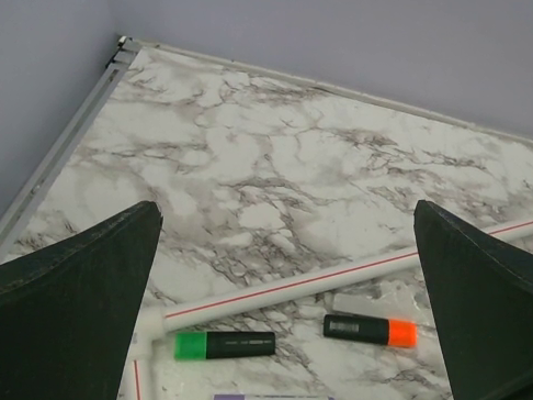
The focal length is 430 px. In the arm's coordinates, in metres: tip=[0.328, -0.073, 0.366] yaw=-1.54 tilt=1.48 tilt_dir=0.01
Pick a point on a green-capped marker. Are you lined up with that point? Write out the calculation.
Green-capped marker: at (224, 345)
Spot straight below the gripper: (251, 373)
Offset right in the picture ≈ -0.030 m
Offset up in the picture ≈ 0.024 m
Picture right, in the arm's axes = (cos(yaw), sin(yaw)) = (cos(-1.54), sin(-1.54)) = (0.031, -1.000)
Picture up, in the arm's axes = (-sin(yaw), cos(yaw)) = (1.000, 0.031)
Move = offset right * picture right + offset up * picture up = -0.030 * (0.031, -1.000) + 0.024 * (1.000, 0.031) = (0.023, 0.031) m
Goal = tip + move = (0.328, -0.073) + (0.023, 0.031) = (0.351, -0.042) m
Length of the move = sqrt(0.023^2 + 0.031^2) = 0.039 m
Lined up (within 0.02 m)? 0.039 >= 0.02, so no
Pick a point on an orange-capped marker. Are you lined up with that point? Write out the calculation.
Orange-capped marker: at (371, 331)
Spot straight below the gripper: (251, 373)
Offset right in the picture ≈ 0.130 m
Offset up in the picture ≈ 0.043 m
Picture right, in the arm's axes = (cos(yaw), sin(yaw)) = (cos(-1.54), sin(-1.54)) = (0.031, -1.000)
Picture up, in the arm's axes = (-sin(yaw), cos(yaw)) = (1.000, 0.031)
Move = offset right * picture right + offset up * picture up = 0.130 * (0.031, -1.000) + 0.043 * (1.000, 0.031) = (0.047, -0.129) m
Goal = tip + move = (0.328, -0.073) + (0.047, -0.129) = (0.375, -0.202) m
Length of the move = sqrt(0.047^2 + (-0.129)^2) = 0.137 m
Lined up (within 0.02 m)? 0.137 >= 0.02, so no
